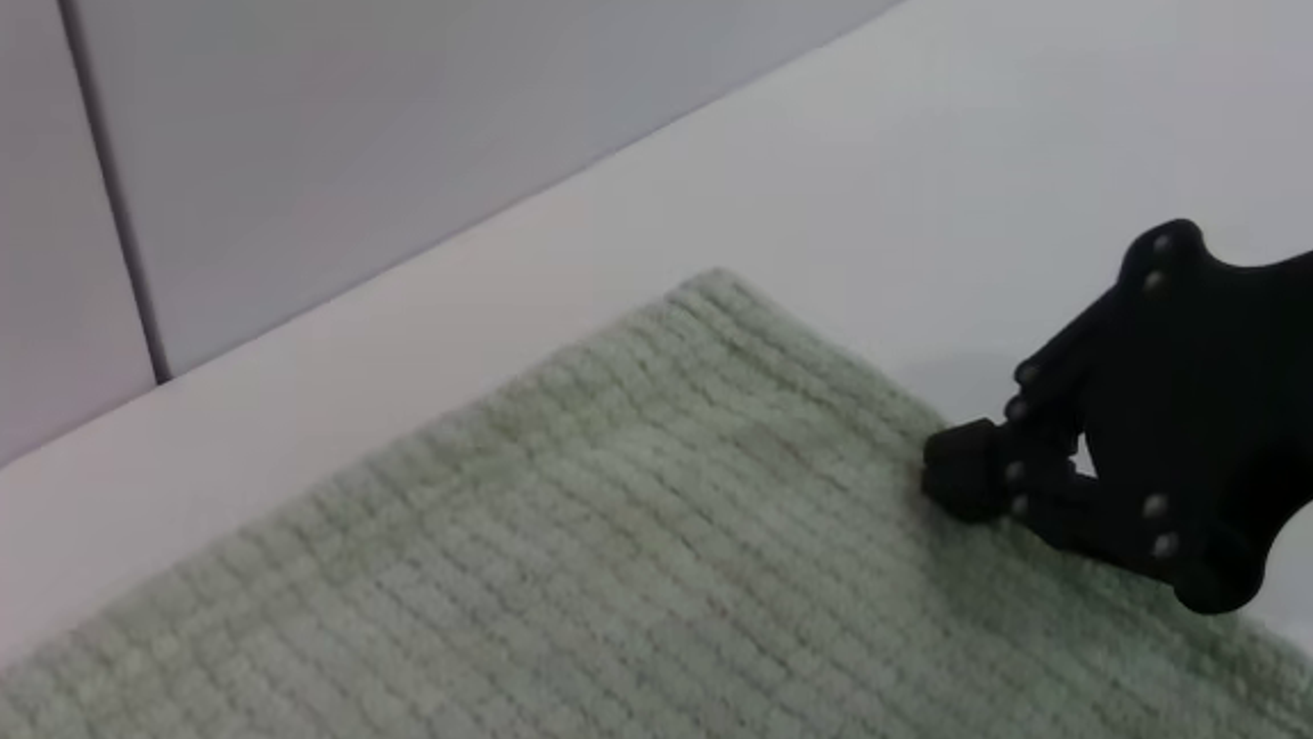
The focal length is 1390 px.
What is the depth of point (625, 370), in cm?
37.3
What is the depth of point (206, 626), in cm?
31.5
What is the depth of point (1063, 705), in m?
0.309
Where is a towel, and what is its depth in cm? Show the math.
Pixel: (621, 689)
Opposite edges: (67, 635), (1268, 635)
Span in pixels = 1268 − 67 = 1201 px
Real span ≈ 27.0 cm
Distance = focal length × real span / span in pixels = 1390 × 27.0 / 1201 = 31.2 cm
